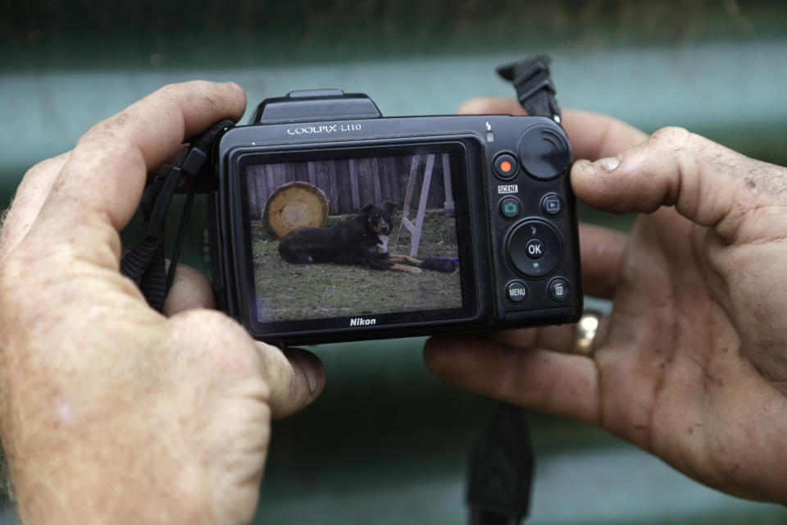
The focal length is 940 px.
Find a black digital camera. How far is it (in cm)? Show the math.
Pixel: (392, 221)
Edges: (208, 212), (575, 228)
Size in the image = √((575 - 208)² + (228 - 212)²) = 367 px
Actual size ≈ 10.7 cm
Distance from the camera = focal length · actual size / size in the image = 940 · 10.7 / 367 = 27.4 cm
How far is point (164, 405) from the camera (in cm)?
22.5
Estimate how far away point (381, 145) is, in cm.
27.0
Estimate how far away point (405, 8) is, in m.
0.35
